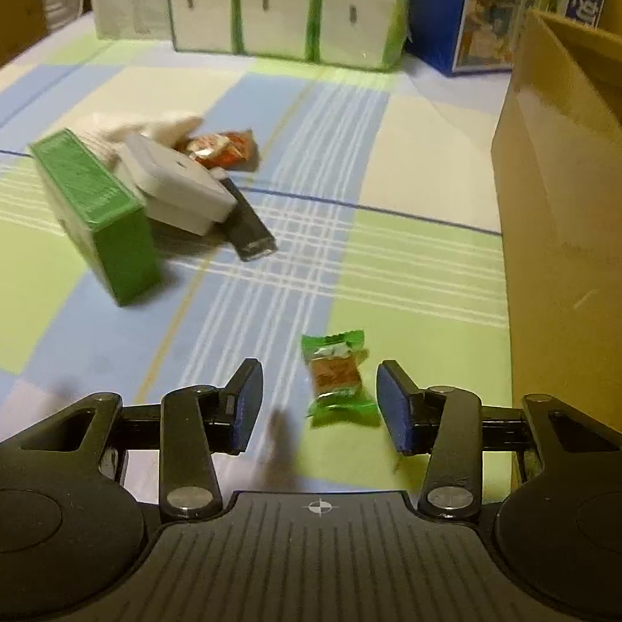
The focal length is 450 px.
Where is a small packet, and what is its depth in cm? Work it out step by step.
Position in the image: (332, 357)
Opposite edges: (336, 334), (343, 414)
Apparent size = √((343 - 336)² + (414 - 334)²) = 80 px
Real size ≈ 3.7 cm
Depth = focal length · real size / apparent size = 450 · 3.7 / 80 = 20.8 cm
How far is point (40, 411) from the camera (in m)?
0.174
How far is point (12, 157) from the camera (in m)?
0.312
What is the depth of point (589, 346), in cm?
12.9
